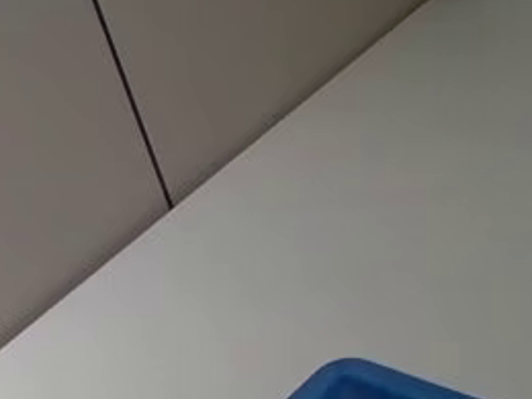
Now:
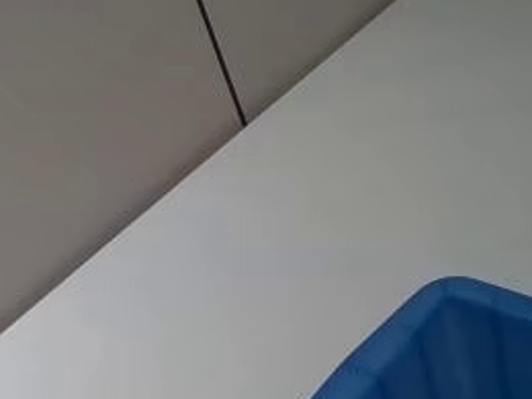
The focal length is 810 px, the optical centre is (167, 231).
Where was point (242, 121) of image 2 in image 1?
[169, 203]
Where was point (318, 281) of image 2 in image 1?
[235, 359]
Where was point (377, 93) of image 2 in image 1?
[294, 181]
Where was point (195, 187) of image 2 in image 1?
[122, 267]
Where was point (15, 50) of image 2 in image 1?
out of view
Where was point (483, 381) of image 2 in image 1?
out of view
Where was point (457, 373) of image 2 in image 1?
out of view
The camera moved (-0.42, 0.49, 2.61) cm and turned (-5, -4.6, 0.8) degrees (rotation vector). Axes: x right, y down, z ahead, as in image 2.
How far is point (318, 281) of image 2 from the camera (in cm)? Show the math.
Match in image 1: (235, 359)
Lens distortion: small
Corrected for the turn = (235, 359) rotated by (5, 4.6, -0.8) degrees = (301, 287)
Disparity in x = 301 − 318 = -17 px
Pixels from centre = 301 − 167 = 134 px
Depth = (focal length × move right − pixels from centre × move ahead) / disparity = (810 × (-0.42) − 134 × 2.61) / (-17) = (-340.2 − 349.74) / (-17) = -689.94 / (-17) = 40.6 cm
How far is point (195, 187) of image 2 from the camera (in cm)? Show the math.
Match in image 1: (122, 267)
Lens distortion: small
Corrected for the turn = (122, 267) rotated by (5, 4.6, -0.8) degrees = (187, 196)
Disparity in y = 196 − 187 = 9 px, too small to triangulate
Depth by eye ≈ 52.1 cm
